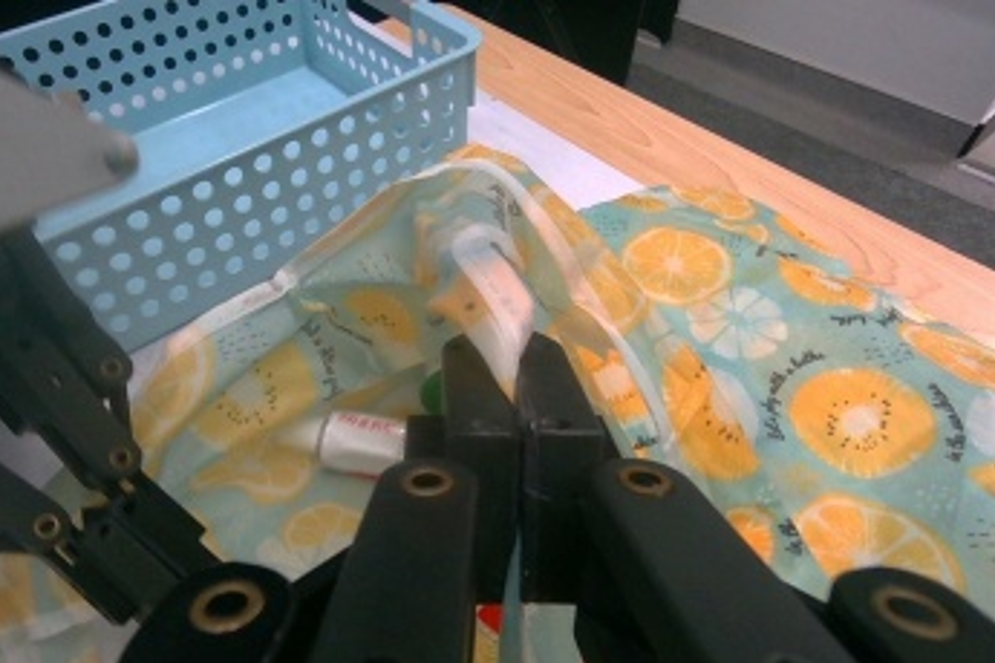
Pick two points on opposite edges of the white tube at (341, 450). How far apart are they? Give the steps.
Real size ~ 2.3 cm
Opposite edges: (338, 472), (348, 412)
Size in pixels = sqrt((348 - 338)**2 + (472 - 412)**2) = 61 px
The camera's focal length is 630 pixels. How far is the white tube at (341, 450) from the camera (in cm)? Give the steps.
Depth = focal length * real size / size in pixels = 630 * 2.3 / 61 = 23.8 cm
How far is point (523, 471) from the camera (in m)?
0.079
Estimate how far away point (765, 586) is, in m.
0.054
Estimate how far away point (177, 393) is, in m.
0.239
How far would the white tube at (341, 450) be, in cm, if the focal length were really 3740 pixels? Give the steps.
Depth = focal length * real size / size in pixels = 3740 * 2.3 / 61 = 141.0 cm
